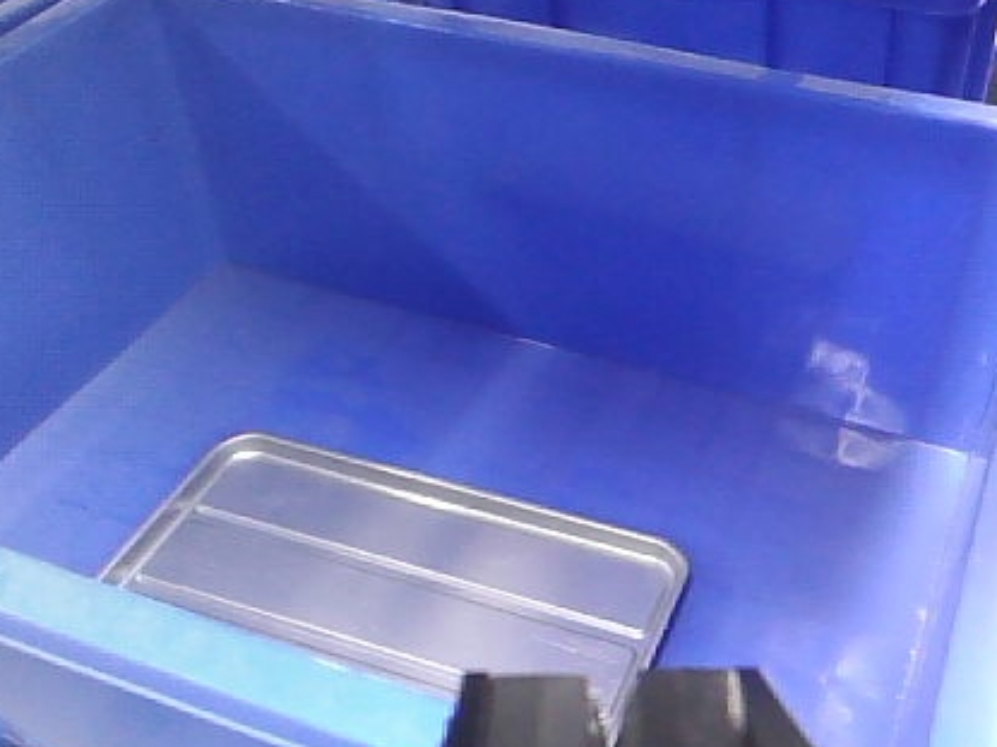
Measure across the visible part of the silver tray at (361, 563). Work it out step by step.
True size ≈ 23.6 cm
Opposite edges: (160, 510), (659, 642)
Size in pixels = √((659 - 160)² + (642 - 510)²) = 516 px
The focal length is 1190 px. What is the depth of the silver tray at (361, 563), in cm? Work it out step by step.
Distance = focal length · true size / size in pixels = 1190 · 23.6 / 516 = 54.4 cm
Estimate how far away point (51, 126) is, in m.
0.552
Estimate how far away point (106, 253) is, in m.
0.603
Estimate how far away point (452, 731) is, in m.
0.108
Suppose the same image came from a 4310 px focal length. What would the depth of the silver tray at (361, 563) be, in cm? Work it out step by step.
Distance = focal length · true size / size in pixels = 4310 · 23.6 / 516 = 197.1 cm
